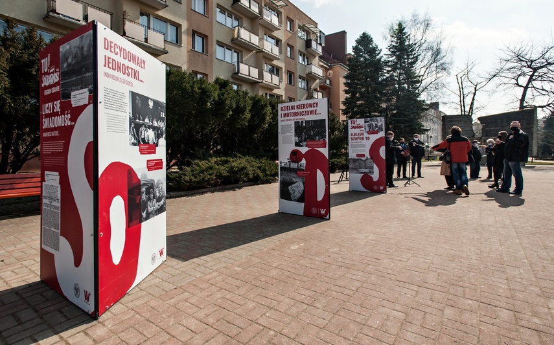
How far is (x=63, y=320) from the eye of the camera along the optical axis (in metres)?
2.83

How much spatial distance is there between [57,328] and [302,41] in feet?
133

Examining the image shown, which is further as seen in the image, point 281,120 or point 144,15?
point 144,15

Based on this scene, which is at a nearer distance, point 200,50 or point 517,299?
point 517,299

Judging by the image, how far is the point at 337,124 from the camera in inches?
896

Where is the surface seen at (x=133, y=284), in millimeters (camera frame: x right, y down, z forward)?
(-1541, 1206, 3436)

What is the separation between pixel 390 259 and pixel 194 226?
3.66 metres

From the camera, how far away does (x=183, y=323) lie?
2770 mm

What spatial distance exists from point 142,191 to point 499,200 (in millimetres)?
9407

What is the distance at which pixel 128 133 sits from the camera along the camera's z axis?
3.17m

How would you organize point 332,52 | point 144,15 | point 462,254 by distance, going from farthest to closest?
point 332,52 → point 144,15 → point 462,254

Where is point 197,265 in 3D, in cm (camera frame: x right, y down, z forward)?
(-103, 120, 413)

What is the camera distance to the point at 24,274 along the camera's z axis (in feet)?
12.6

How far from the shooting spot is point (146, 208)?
11.8 ft

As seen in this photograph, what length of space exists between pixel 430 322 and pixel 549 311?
46.1 inches

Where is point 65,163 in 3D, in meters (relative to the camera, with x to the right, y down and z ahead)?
(-2.02, -0.09, 3.04)

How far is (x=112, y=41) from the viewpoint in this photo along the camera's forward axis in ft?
9.63

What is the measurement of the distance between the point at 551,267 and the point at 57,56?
6.08 metres

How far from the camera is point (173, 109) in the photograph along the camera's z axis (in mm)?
11273

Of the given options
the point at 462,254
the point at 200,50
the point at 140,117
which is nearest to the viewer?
the point at 140,117

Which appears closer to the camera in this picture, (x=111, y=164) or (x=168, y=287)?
(x=111, y=164)

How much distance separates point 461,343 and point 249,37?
2874cm

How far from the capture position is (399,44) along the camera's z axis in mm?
35125
